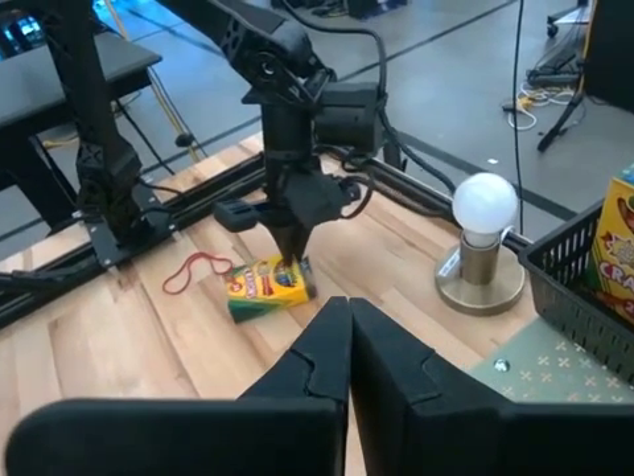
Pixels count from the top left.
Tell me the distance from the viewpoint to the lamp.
18.2 inches
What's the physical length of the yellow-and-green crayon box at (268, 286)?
4.2 inches
